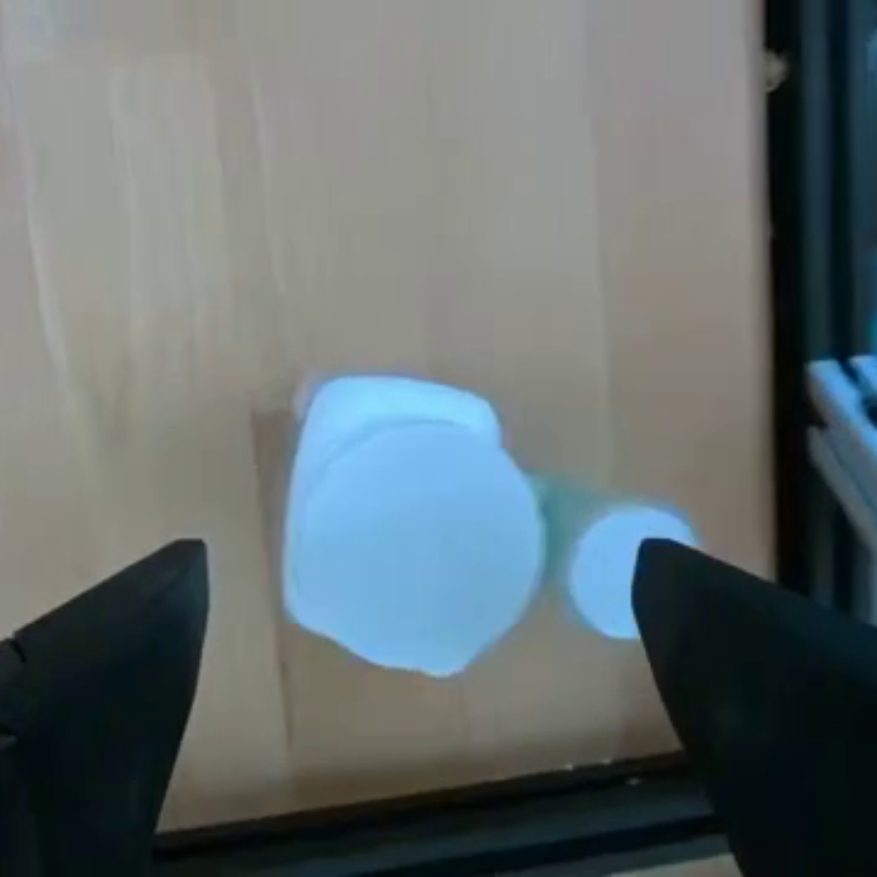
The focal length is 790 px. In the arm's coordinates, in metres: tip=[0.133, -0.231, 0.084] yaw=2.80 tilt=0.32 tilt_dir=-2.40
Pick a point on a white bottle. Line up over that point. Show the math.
White bottle: at (408, 527)
Spot straight below the gripper: (400, 565)
Error right in the image ≈ 0.001 m
Error up in the image ≈ 0.006 m
Image right, in the arm's axes = (cos(yaw), sin(yaw)) = (cos(2.80), sin(2.80)) = (-0.942, 0.335)
Image up, in the arm's axes = (-sin(yaw), cos(yaw)) = (-0.335, -0.942)
Move = error right * image right + error up * image up = 0.001 * (-0.942, 0.335) + 0.006 * (-0.335, -0.942) = (-0.003, -0.005) m
New position = tip + move = (0.133, -0.231) + (-0.003, -0.005) = (0.130, -0.236) m
Distance to move = sqrt((-0.003)^2 + (-0.005)^2) = 0.006 m
Lined up before moving (within 0.02 m)? 0.006 < 0.02, so yes
